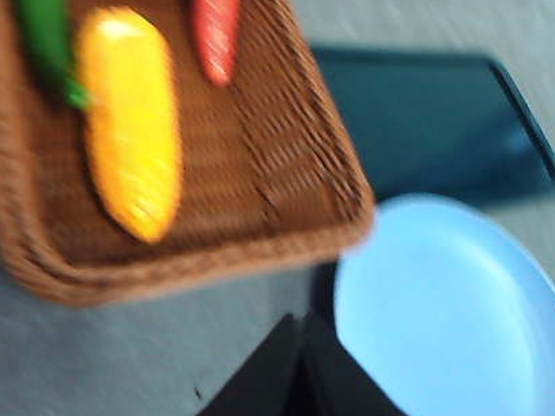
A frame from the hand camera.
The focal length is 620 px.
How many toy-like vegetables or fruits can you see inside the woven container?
Three
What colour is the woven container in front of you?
Brown
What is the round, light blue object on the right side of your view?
A plate
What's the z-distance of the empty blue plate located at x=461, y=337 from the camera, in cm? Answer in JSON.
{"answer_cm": 42.1}
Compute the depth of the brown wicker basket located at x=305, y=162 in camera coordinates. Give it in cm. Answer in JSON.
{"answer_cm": 37.8}
